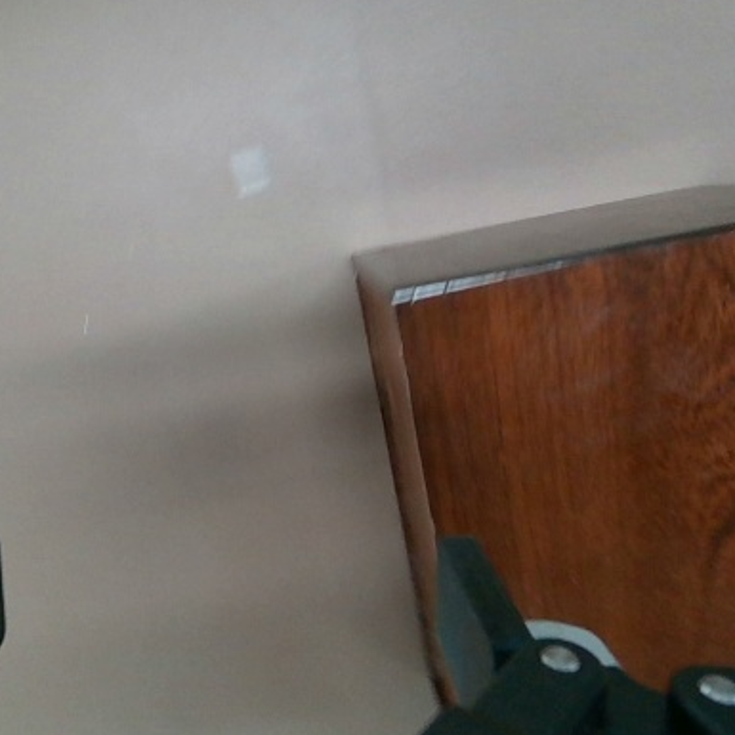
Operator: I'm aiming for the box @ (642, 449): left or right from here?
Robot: right
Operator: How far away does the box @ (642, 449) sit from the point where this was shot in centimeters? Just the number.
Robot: 33.9
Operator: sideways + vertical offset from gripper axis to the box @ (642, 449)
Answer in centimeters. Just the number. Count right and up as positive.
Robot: 18.3, -2.8
